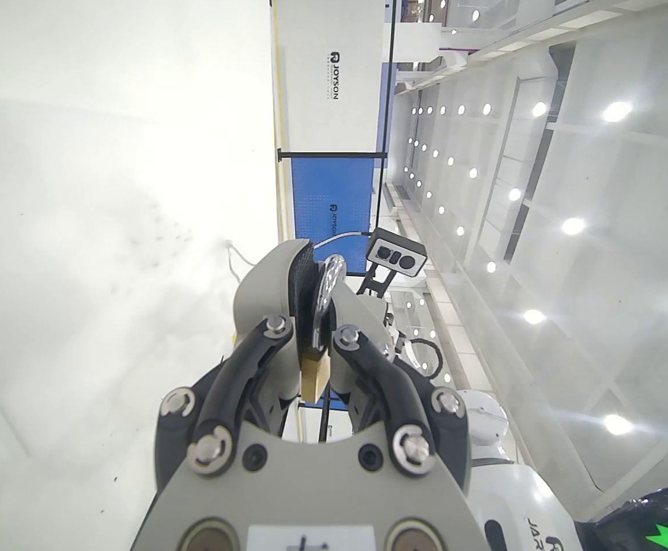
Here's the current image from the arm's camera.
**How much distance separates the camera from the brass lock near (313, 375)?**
About 12 cm from the camera.

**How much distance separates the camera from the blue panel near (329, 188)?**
About 311 cm from the camera.

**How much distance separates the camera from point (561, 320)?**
About 403 cm from the camera.

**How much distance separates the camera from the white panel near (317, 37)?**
About 235 cm from the camera.

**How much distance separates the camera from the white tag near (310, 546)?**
About 5 cm from the camera.

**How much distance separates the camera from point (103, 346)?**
About 19 cm from the camera.

